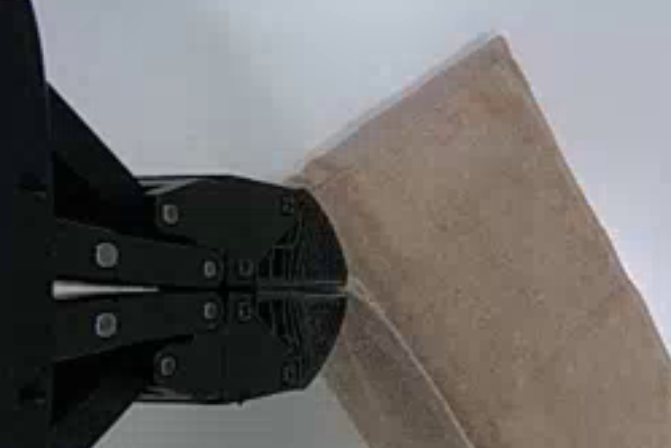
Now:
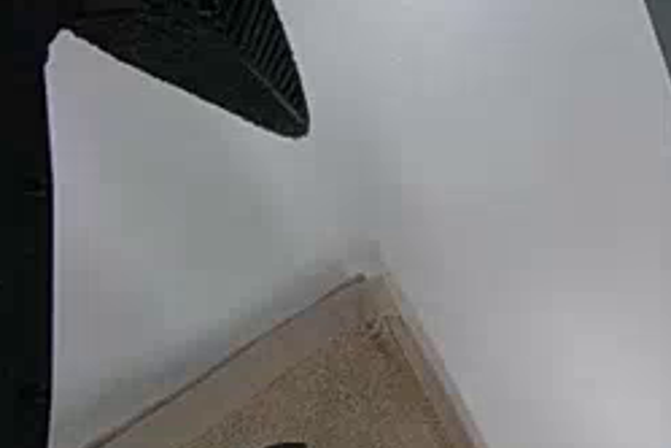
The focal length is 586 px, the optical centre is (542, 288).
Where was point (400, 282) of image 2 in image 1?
[530, 58]
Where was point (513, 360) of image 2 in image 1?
[603, 121]
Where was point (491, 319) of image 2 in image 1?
[587, 90]
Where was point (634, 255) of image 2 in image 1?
out of view
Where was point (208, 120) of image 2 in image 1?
out of view
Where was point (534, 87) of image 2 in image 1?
out of view
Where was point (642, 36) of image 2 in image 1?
out of view
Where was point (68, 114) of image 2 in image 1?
out of view
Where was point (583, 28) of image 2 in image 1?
out of view
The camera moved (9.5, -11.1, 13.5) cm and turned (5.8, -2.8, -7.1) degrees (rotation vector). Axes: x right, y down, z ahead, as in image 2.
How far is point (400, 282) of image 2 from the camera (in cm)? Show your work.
Same point in image 1: (530, 58)
Lens distortion: small
With the camera's turn undone = (530, 58) rotated by (-5.8, 2.8, 7.1) degrees = (583, 126)
Disparity in x = 583 - 400 = 183 px
Pixels from centre = 583 - 542 = 41 px
Depth = (focal length · move right - pixels from centre · move ahead) / disparity = (586 · 9.5 - 41 · 13.5) / 183 = (5567 - 553.5) / 183 = 5013.5 / 183 = 27.4 cm
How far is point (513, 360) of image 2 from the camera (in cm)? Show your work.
Same point in image 1: (603, 121)
Lens distortion: small
With the camera's turn undone = (603, 121) rotated by (-5.8, 2.8, 7.1) degrees = (647, 193)
Disparity in y = 193 - 360 = -167 px
Pixels from centre = 193 - 288 = -95 px
Depth = (focal length · move down - pixels from centre · move ahead) / disparity = (586 · (-11.1) - (-95) · 13.5) / (-167) = (-6504.6 - (-1282.5)) / (-167) = -5222.1 / (-167) = 31.3 cm
